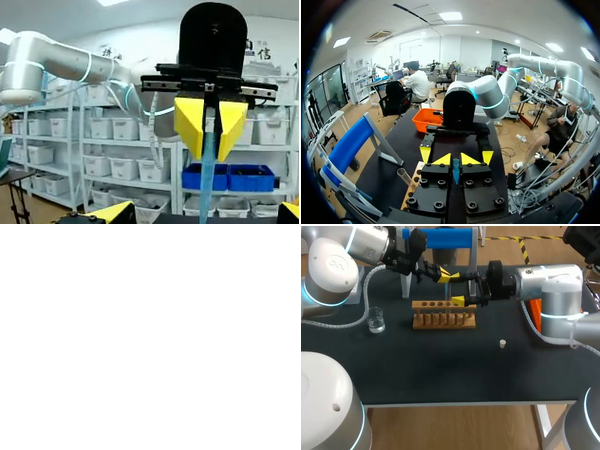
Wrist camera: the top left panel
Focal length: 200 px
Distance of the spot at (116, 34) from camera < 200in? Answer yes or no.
Yes

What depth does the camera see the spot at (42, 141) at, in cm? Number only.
309.7

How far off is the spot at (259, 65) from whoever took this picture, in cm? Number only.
210.1

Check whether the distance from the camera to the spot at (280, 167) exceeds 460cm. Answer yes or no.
No

